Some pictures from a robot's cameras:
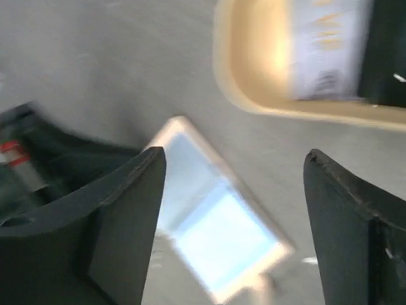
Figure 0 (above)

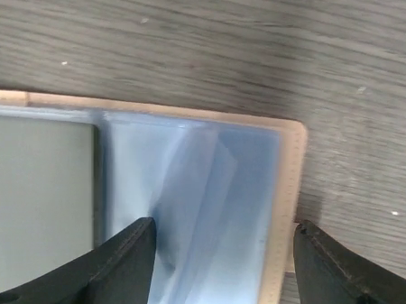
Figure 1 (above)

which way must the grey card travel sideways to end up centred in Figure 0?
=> left
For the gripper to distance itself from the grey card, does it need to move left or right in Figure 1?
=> right
